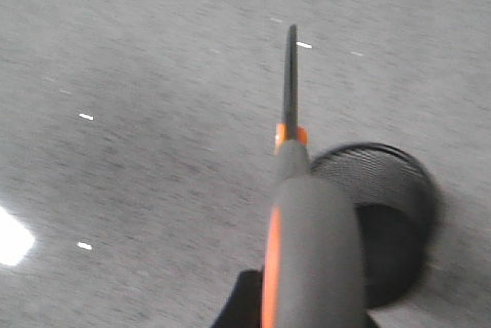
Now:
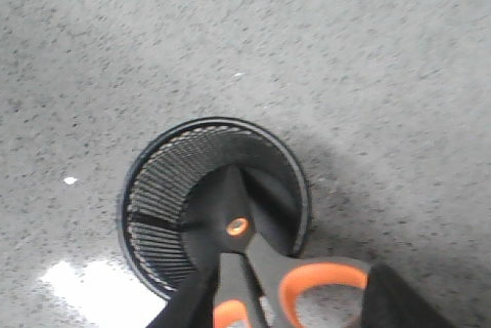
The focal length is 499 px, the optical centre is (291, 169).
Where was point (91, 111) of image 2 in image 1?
[253, 175]
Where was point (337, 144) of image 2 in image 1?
[457, 197]
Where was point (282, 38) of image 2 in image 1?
[405, 116]
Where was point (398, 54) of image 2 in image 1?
out of view
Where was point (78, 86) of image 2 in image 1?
[243, 158]
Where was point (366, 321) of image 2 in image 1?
on the gripper
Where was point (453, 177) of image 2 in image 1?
out of view
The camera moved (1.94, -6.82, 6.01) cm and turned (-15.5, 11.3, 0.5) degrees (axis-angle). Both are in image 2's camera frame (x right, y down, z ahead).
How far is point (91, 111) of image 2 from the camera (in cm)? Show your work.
Match in image 1: (253, 175)
Lens distortion: small
With the camera's turn undone = (253, 175) rotated by (15.5, -11.3, -0.5) degrees = (147, 35)
Shift in y = 35 − 111 = -76 px
Pixels from centre = 35 − 169 = -134 px
Depth = (focal length × move down − pixels from centre × move ahead) / shift = (499 × (-6.82) − (-134) × 6.01) / (-76) = (-3403.18 − (-805.34)) / (-76) = -2597.84 / (-76) = 34.2 cm
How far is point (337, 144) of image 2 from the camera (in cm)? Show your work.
Match in image 1: (457, 197)
Lens distortion: small
With the camera's turn undone = (457, 197) rotated by (15.5, -11.3, -0.5) degrees = (355, 61)
Shift in y = 61 − 144 = -83 px
Pixels from centre = 61 − 169 = -108 px
Depth = (focal length × move down − pixels from centre × move ahead) / shift = (499 × (-6.82) − (-108) × 6.01) / (-83) = (-3403.18 − (-649.08)) / (-83) = -2754.1 / (-83) = 33.2 cm
